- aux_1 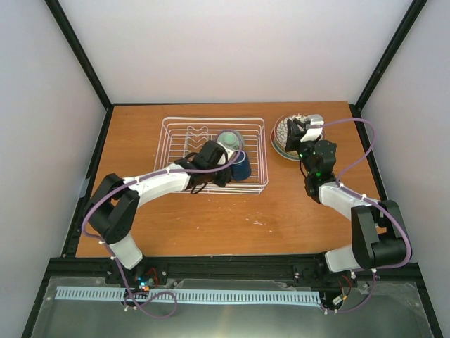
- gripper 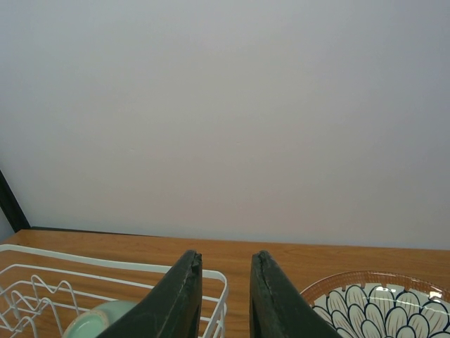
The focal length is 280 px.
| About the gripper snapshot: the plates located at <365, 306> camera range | 30 cm |
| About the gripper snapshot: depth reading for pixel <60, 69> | 51 cm |
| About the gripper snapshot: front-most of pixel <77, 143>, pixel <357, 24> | Pixel <357, 24> |
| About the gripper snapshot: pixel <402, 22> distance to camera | 32 cm |
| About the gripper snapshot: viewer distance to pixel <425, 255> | 41 cm |
